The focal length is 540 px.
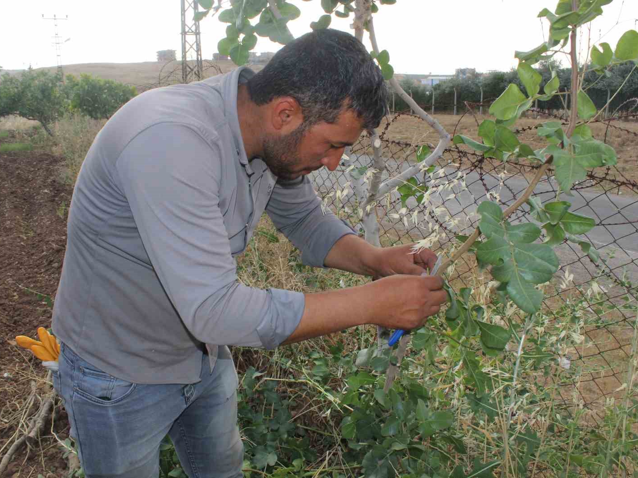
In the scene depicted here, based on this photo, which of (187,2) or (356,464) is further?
(187,2)

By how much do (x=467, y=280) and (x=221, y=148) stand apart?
3.72m

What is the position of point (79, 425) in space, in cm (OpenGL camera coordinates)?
(-77, -60, -170)

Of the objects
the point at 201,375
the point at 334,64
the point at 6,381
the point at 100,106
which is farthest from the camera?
the point at 100,106

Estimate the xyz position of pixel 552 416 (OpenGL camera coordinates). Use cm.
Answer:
(106, -80, -246)

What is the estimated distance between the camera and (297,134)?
160 centimetres

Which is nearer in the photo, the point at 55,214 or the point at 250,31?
the point at 250,31

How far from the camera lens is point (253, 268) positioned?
4300 mm

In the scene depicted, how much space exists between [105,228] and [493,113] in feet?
3.66

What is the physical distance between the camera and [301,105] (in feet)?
5.00

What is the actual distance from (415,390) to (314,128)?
111cm

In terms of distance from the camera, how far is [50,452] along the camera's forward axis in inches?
120

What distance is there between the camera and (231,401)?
2.10 m

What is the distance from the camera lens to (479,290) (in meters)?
2.91

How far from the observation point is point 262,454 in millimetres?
2535

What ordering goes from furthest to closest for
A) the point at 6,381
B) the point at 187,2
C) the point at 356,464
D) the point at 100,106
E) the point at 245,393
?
the point at 100,106
the point at 187,2
the point at 6,381
the point at 245,393
the point at 356,464

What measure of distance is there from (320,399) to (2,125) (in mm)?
36075

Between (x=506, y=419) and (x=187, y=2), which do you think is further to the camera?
(x=187, y=2)

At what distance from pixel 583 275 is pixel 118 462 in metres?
5.74

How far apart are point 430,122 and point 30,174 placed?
43.6 ft

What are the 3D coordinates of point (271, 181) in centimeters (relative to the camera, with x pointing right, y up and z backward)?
(-17, 20, -189)

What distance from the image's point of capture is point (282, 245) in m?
4.67

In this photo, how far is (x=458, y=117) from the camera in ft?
80.5
